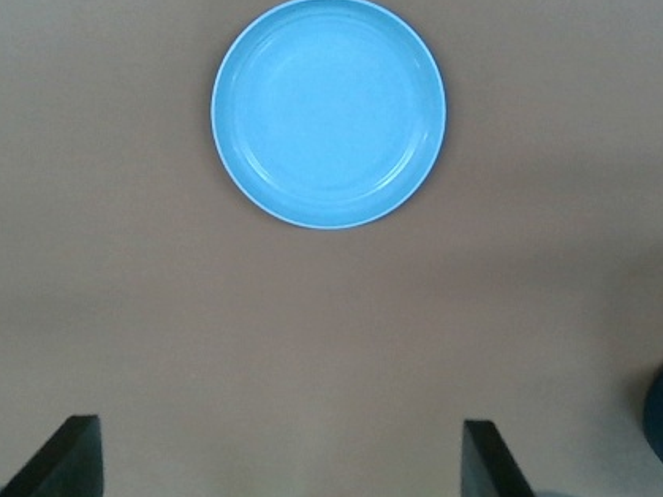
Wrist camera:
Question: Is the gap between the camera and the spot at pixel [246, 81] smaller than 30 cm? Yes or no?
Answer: no

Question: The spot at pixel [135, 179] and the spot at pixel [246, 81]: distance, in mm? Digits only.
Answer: 137

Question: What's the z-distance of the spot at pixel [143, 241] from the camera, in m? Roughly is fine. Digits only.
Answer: 0.57

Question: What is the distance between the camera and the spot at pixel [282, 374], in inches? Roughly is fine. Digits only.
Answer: 24

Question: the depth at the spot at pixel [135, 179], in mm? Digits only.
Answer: 553

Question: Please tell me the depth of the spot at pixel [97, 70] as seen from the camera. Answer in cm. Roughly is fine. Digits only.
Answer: 52

